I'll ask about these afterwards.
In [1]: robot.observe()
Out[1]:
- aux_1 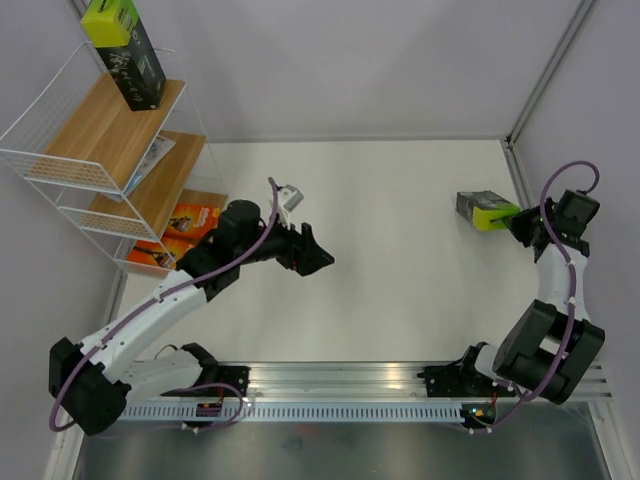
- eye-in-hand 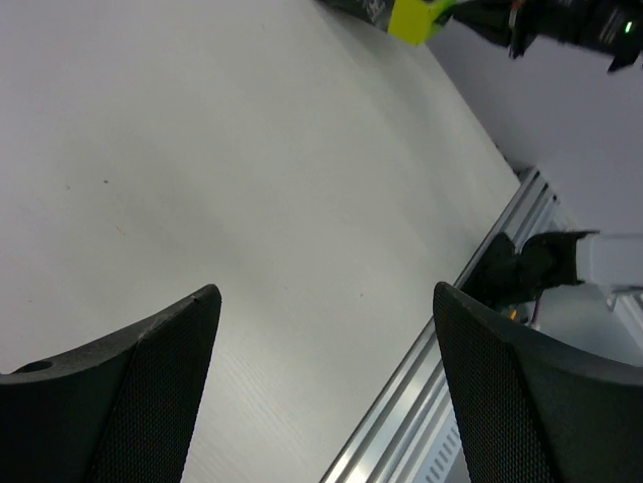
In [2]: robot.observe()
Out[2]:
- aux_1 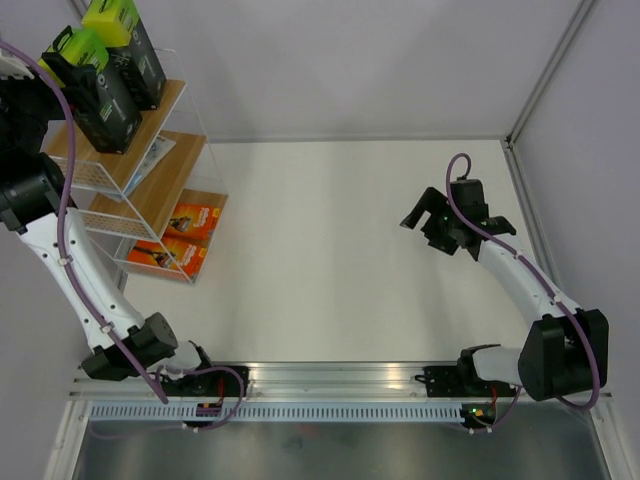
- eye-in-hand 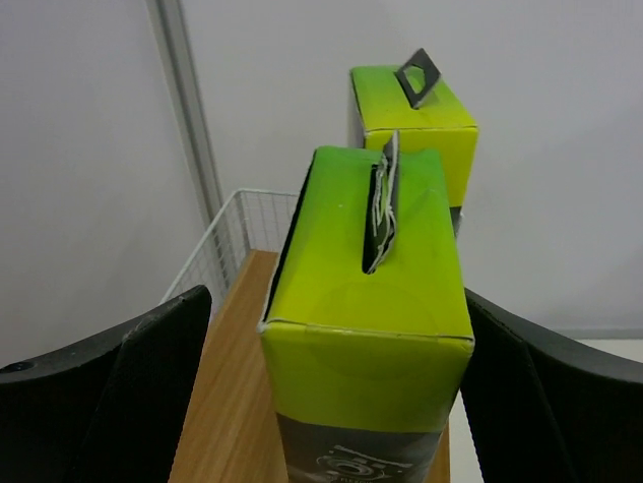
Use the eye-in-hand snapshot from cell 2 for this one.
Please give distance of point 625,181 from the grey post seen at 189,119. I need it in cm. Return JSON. {"result_cm": 64.5}
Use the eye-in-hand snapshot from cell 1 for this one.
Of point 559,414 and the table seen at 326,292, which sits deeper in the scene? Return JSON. {"result": "table seen at 326,292"}
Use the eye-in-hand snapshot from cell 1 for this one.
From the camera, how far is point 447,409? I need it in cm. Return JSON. {"result_cm": 48.5}
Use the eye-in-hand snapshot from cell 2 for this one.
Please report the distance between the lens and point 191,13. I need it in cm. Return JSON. {"result_cm": 45.2}
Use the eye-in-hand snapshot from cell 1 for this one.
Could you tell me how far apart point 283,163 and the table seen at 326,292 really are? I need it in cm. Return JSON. {"result_cm": 15.5}
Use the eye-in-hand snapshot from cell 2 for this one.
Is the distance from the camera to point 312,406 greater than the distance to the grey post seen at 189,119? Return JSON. {"result": false}
